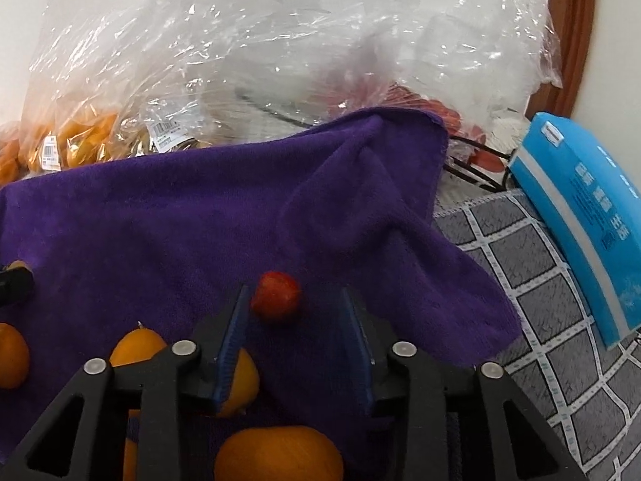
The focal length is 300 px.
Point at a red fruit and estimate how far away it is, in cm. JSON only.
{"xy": [276, 300], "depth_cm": 12.4}
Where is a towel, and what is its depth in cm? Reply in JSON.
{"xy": [148, 240], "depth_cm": 17.5}
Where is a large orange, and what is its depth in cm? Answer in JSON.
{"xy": [270, 472], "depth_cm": 6.2}
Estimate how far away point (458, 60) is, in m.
0.228
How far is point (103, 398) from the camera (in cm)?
5.2
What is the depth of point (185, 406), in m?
0.058
